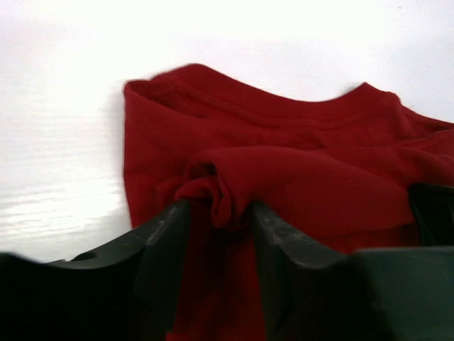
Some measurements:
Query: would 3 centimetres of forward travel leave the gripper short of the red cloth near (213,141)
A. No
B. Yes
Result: B. Yes
